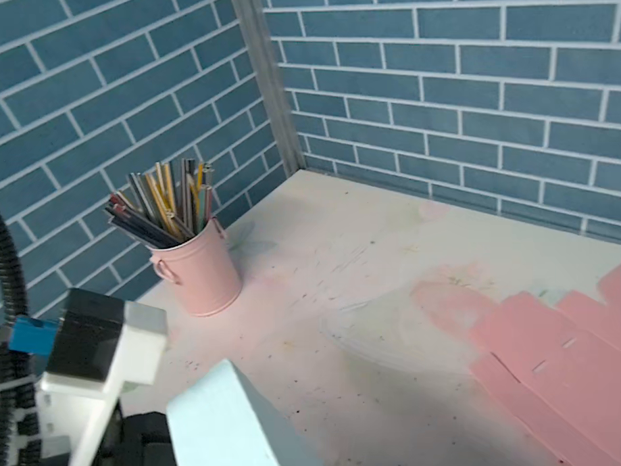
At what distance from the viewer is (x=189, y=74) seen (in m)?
0.79

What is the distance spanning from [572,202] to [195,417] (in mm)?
584

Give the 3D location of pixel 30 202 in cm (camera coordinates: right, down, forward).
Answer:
(-37.0, -3.2, 65.7)

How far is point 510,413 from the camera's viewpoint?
41.9cm

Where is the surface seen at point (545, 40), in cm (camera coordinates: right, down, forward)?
(27.6, -20.6, 54.3)

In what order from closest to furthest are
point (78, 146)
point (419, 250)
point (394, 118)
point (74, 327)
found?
1. point (74, 327)
2. point (419, 250)
3. point (78, 146)
4. point (394, 118)

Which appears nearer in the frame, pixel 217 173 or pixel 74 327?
pixel 74 327

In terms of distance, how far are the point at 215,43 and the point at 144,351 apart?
0.69m

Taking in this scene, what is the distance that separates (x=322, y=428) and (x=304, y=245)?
31.7cm

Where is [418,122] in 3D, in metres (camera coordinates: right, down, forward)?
(0.172, -0.155, 0.727)

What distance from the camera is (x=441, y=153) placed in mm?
725

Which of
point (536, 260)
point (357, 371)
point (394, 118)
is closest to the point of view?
point (357, 371)

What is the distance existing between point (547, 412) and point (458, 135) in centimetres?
40.4

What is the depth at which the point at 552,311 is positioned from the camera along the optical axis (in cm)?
50.1

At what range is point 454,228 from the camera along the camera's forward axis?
0.67m

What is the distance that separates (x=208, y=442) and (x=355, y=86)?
662mm

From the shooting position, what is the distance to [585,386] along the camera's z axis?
42.0 cm

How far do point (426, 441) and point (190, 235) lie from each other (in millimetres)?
401

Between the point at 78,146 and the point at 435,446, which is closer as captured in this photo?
the point at 435,446

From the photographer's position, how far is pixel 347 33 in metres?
0.73

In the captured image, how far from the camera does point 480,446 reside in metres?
0.40

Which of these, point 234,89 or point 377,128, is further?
point 234,89

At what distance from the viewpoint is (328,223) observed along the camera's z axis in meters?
0.76
